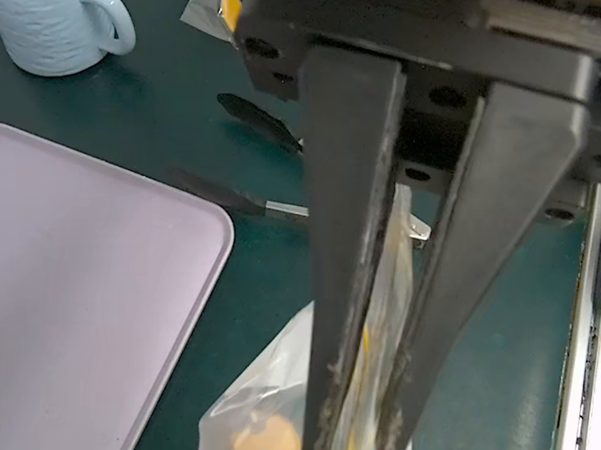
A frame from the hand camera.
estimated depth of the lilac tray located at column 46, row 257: 478 mm
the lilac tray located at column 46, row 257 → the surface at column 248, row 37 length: 402 mm
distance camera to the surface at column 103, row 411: 419 mm
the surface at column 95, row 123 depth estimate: 550 mm
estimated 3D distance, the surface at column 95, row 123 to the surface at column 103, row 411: 257 mm
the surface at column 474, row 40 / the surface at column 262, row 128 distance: 437 mm
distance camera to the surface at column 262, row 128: 536 mm
